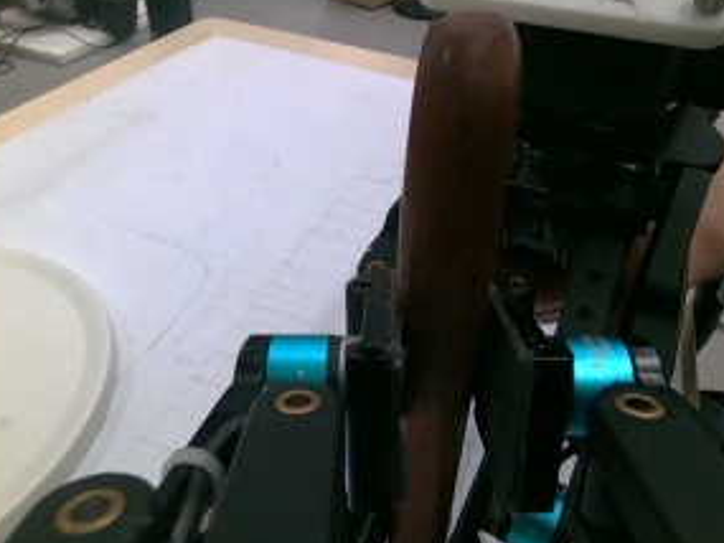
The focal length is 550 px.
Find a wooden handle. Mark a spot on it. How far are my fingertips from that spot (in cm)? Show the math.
Where the fingertips would meet: at (428, 325), depth ≈ 11.4 cm
Wooden handle: at (466, 105), depth ≈ 6.9 cm
Ahead = object depth - fingertip depth = 6.9 - 11.4 = -4.5 cm
Right of the fingertips ≈ 0.1 cm
Down from the fingertips ≈ -3.0 cm
Total distance = √(ahead² + right² + down²) = √((-4.5)² + 0.1² + (-3.0)²) = 5.4 cm
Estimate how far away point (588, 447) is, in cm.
7.5
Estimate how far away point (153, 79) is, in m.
0.52
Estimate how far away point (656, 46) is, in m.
0.10
